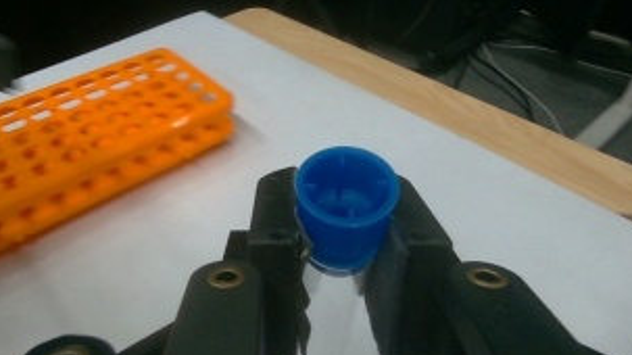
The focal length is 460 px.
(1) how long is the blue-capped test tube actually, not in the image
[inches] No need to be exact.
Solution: 1 inch
